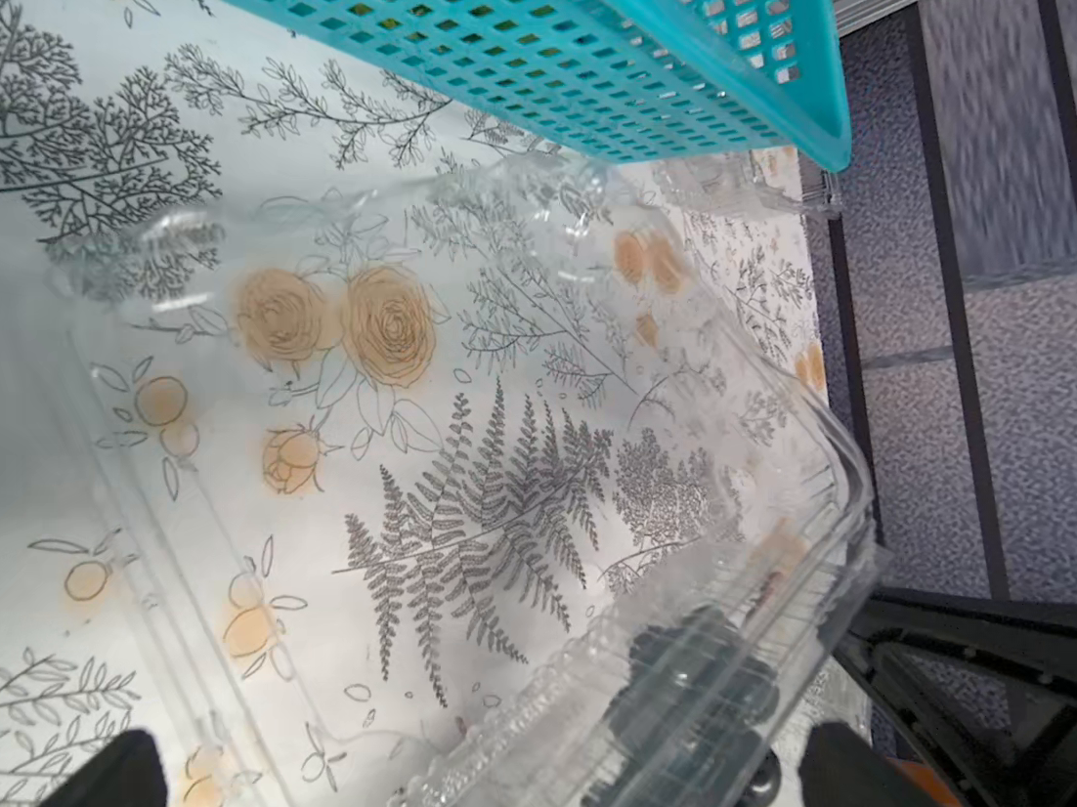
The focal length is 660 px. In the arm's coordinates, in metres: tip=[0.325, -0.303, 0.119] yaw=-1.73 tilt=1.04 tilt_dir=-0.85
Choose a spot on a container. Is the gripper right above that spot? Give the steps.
Container: pixel (454, 447)
Going straight down, the gripper lands at: (172, 679)
Gap right in the picture: about 0.094 m
Gap up in the picture: about 0.064 m
Picture right, in the arm's axes = (cos(yaw), sin(yaw)) = (cos(-1.73), sin(-1.73)) = (-0.159, -0.987)
Picture up, in the arm's axes = (-sin(yaw), cos(yaw)) = (0.987, -0.159)
Move = gap right * picture right + gap up * picture up = 0.094 * (-0.159, -0.987) + 0.064 * (0.987, -0.159) = (0.048, -0.103) m
Goal = tip + move = (0.325, -0.303) + (0.048, -0.103) = (0.373, -0.406) m
Distance to move = sqrt(0.048^2 + (-0.103)^2) = 0.114 m
Lined up (within 0.02 m)? 0.114 >= 0.02, so no
